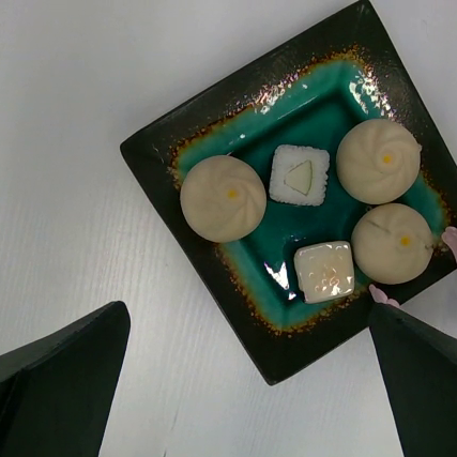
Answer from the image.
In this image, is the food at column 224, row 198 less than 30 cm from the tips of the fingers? yes
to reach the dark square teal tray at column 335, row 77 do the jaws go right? yes
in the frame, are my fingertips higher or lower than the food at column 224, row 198 lower
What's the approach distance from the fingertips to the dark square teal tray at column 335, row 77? 8.5 in
